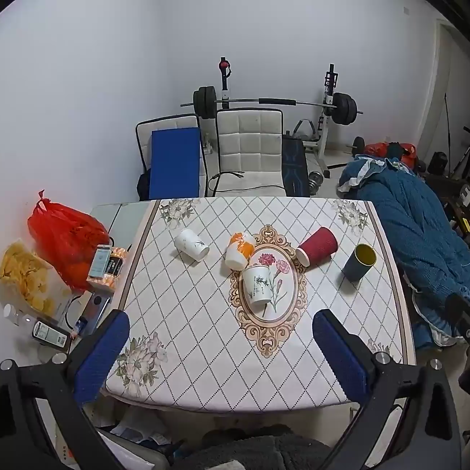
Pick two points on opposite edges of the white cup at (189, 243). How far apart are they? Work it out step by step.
Physical span ≈ 10.0 cm
Edge pixels: (179, 233), (203, 258)
Apparent span = √((203 − 179)² + (258 − 233)²) = 35 px
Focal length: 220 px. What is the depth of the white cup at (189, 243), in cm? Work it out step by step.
Depth = focal length × physical span ÷ apparent span = 220 × 10.0 ÷ 35 = 62.9 cm
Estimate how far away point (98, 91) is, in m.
0.72
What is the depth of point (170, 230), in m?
0.73
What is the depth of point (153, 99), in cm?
131.3
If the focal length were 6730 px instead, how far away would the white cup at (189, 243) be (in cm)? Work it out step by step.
Depth = focal length × physical span ÷ apparent span = 6730 × 10.0 ÷ 35 = 1922.9 cm
